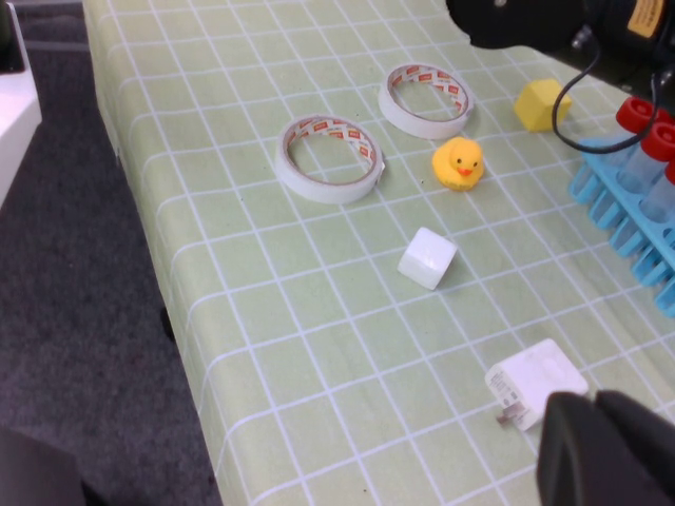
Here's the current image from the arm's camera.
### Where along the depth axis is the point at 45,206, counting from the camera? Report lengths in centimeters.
142.9 cm

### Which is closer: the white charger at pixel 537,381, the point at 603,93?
the white charger at pixel 537,381

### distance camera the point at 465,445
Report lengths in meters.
0.440 m

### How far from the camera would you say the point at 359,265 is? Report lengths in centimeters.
51.4 cm

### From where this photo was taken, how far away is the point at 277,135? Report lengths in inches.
23.1 in

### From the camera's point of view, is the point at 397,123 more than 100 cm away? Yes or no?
no

